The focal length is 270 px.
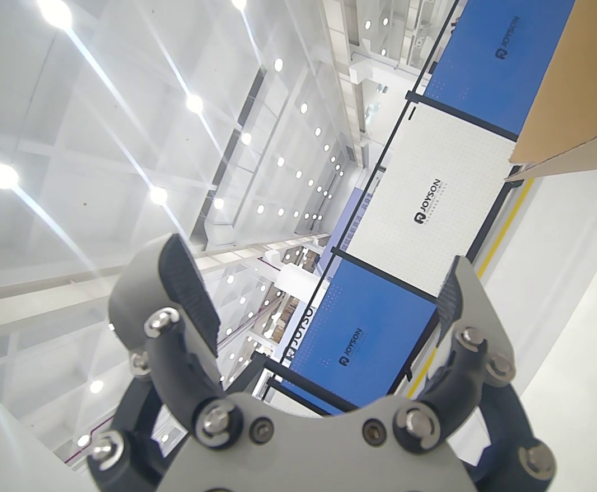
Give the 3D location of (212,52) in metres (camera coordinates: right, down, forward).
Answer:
(-2.222, -4.945, 6.761)

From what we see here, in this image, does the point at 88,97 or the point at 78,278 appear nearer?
the point at 88,97

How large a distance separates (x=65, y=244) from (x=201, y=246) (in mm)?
4446

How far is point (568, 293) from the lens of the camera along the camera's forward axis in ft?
3.562

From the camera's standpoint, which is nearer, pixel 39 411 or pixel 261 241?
pixel 39 411

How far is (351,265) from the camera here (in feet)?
7.746

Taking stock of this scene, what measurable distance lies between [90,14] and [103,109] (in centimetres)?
161.3

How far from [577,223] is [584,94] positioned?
146.1 cm

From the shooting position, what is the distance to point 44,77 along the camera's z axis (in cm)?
437.3

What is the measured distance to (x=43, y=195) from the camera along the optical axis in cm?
524.1

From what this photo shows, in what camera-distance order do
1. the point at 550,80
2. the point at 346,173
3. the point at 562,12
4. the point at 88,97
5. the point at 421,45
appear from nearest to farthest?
the point at 550,80 < the point at 562,12 < the point at 88,97 < the point at 421,45 < the point at 346,173

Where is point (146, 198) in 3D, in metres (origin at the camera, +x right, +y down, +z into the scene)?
(-4.086, -1.287, 7.341)

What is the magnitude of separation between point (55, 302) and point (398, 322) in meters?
7.057

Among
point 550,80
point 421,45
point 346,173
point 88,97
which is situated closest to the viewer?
point 550,80

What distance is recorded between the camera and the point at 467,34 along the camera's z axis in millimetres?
1967

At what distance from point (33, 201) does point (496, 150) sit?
7.349 m

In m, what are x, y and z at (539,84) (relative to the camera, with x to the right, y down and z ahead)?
(1.917, -1.296, 1.865)

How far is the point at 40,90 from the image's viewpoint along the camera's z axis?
442.6cm

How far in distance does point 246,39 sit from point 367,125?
21.478 feet

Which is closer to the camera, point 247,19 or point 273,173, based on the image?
point 247,19

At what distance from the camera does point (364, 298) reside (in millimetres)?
2351

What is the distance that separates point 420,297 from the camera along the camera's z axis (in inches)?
87.91

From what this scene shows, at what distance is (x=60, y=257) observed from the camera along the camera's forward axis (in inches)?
240.31
